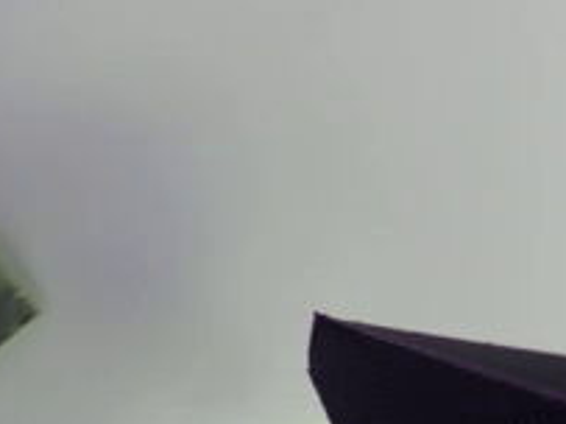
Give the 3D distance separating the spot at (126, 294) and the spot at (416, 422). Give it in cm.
10.5
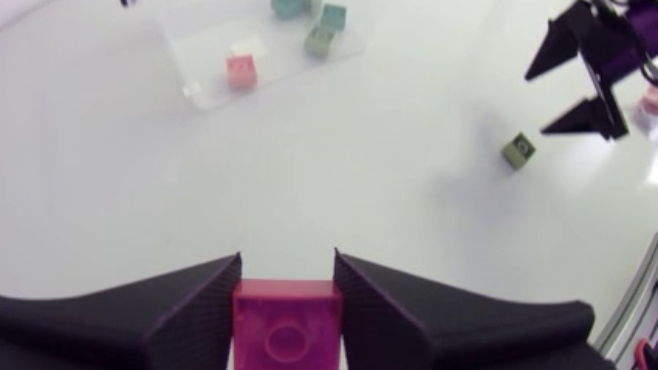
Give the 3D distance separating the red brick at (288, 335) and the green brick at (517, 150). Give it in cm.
36.6
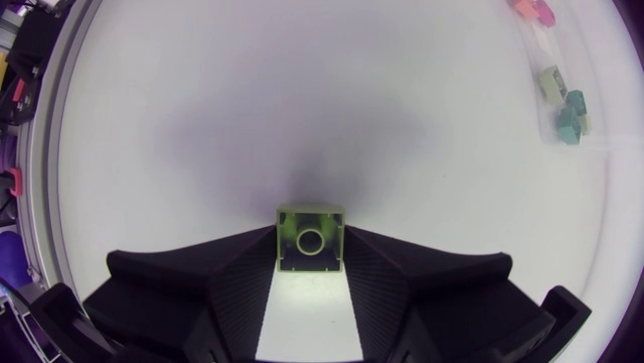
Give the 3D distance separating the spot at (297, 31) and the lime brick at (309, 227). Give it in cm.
11.4
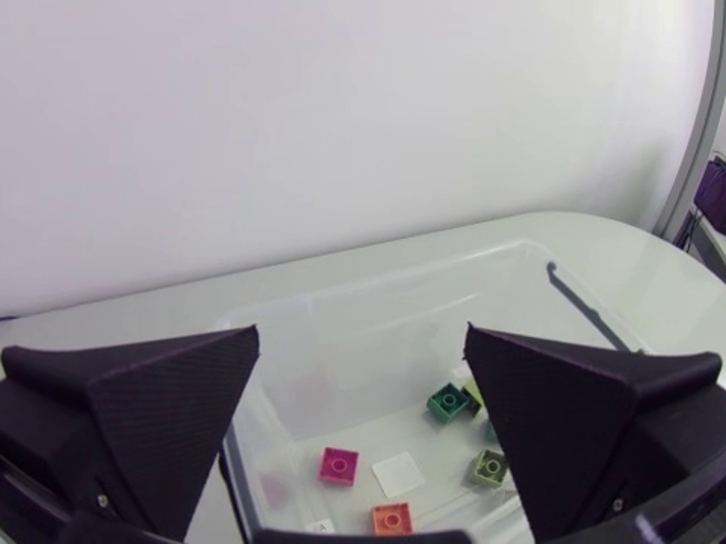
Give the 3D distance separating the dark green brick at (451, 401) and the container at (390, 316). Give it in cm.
14.8
